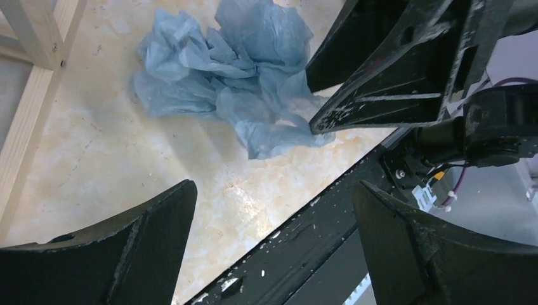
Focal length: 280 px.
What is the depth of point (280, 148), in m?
0.205
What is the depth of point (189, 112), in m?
0.238
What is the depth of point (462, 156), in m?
0.361
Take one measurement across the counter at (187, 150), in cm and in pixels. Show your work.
Real size ≈ 26.2 cm
Edge pixels: (54, 103), (314, 195)
Size in the image = √((314 - 54)² + (195 - 103)²) = 276 px
